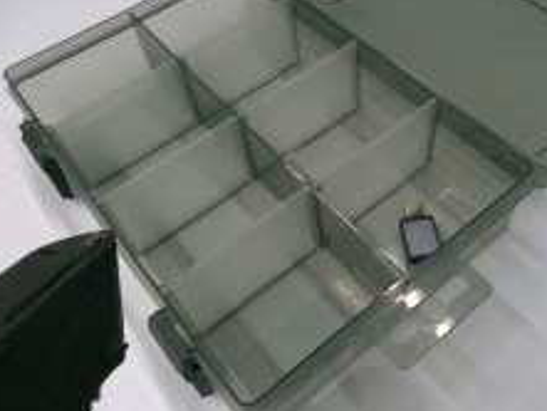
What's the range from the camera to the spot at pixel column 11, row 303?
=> around 2.6 inches
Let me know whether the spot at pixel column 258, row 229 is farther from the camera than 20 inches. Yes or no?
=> no
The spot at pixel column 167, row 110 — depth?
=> around 10.2 inches
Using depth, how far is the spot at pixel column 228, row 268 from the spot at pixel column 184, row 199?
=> around 1.9 inches
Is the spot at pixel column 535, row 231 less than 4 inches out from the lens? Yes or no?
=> no
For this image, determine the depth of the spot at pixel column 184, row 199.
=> around 9.1 inches
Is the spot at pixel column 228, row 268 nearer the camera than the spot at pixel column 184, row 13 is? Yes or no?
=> yes
